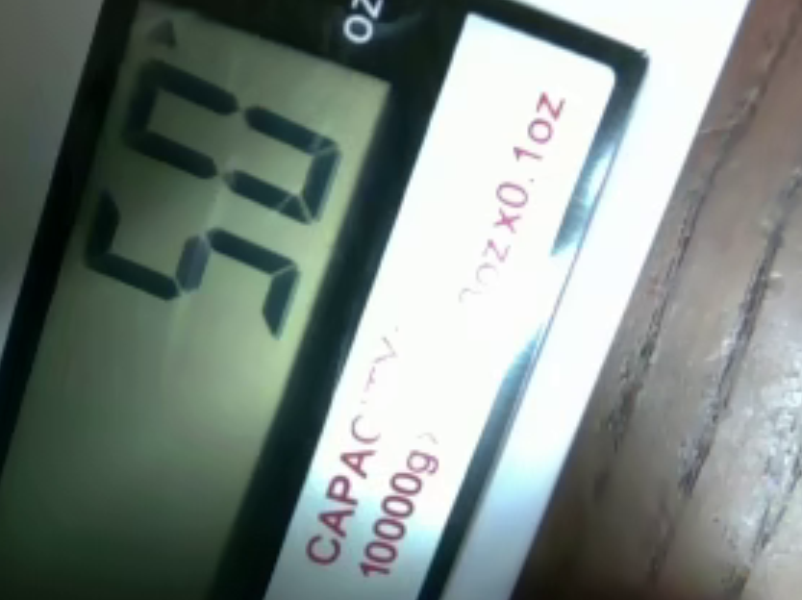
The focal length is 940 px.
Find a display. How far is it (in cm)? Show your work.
Position in the image: (238, 128)
Edge pixels: (45, 325), (280, 395)
Size in pixels = sqrt((280 - 45)^2 + (395 - 325)^2) = 245 px
True size ≈ 1.9 cm
Depth = focal length * true size / size in pixels = 940 * 1.9 / 245 = 7.3 cm
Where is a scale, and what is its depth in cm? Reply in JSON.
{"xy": [21, 237], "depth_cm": 7.0}
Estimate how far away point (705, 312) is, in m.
0.088
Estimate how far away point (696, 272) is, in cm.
8.7
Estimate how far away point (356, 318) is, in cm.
7.4
